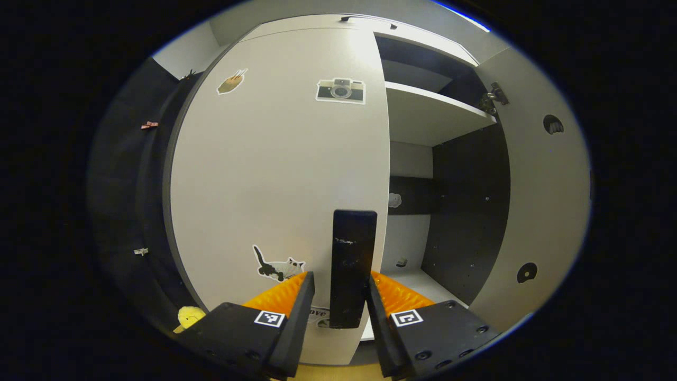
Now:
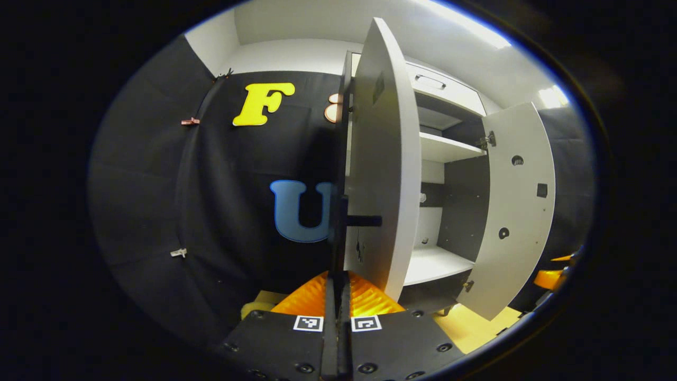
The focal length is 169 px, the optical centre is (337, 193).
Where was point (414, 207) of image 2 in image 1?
moved
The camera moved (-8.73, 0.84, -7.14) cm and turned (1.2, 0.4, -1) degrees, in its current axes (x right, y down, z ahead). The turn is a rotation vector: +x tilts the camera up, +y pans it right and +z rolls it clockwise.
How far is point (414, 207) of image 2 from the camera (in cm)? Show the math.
Match in image 1: it moved, so can't triangulate
Depth ≈ 9.2 cm
